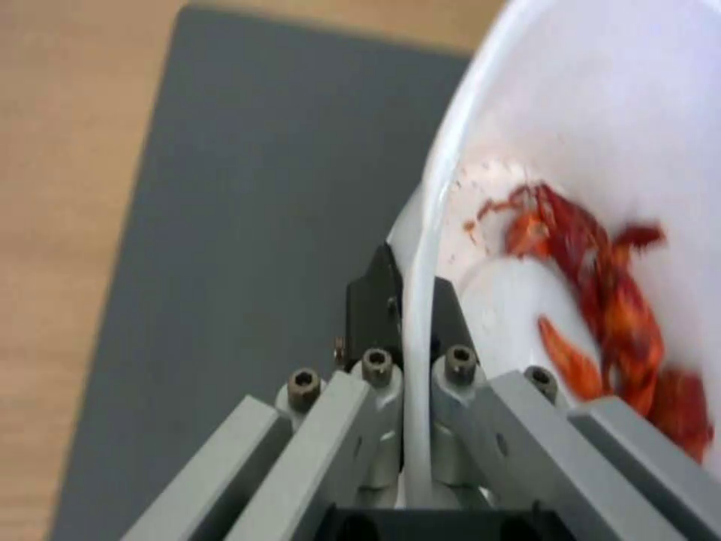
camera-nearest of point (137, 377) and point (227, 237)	point (137, 377)
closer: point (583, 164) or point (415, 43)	point (583, 164)
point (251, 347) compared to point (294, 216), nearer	point (251, 347)
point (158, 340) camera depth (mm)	203
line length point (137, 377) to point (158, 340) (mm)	17
